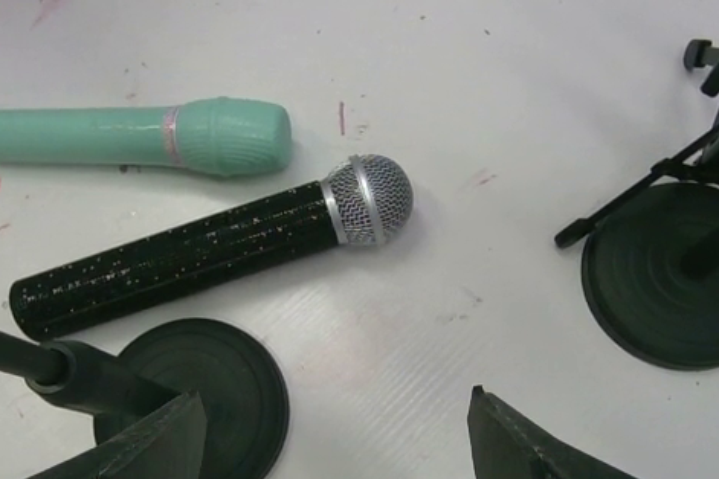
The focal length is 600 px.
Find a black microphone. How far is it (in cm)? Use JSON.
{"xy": [361, 203], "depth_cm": 31.8}
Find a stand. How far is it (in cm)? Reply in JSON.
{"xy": [686, 276], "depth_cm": 32.6}
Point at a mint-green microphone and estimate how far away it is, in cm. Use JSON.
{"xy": [222, 136], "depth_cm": 34.1}
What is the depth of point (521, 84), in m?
0.381
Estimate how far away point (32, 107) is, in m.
0.402
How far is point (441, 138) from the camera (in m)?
0.375
